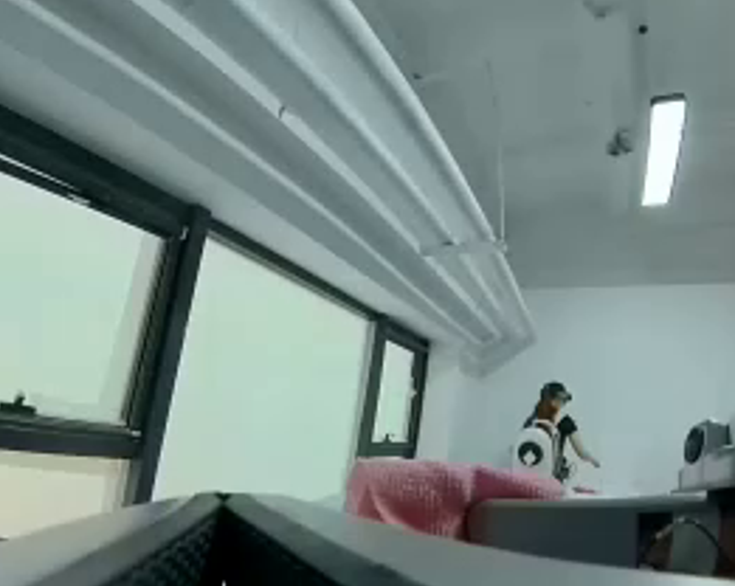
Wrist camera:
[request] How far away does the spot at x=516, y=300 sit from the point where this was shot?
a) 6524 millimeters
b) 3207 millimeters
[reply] b) 3207 millimeters
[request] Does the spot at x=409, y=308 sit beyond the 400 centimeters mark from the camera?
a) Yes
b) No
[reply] b) No
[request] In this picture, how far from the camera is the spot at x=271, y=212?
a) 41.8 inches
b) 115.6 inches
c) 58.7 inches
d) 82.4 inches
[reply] c) 58.7 inches
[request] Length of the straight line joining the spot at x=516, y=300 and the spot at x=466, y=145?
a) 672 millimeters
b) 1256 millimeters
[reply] b) 1256 millimeters
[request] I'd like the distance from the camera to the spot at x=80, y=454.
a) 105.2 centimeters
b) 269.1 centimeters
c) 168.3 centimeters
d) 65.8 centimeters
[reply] a) 105.2 centimeters
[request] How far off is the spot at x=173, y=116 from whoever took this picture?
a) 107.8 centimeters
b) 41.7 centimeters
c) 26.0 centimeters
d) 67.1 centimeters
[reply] a) 107.8 centimeters
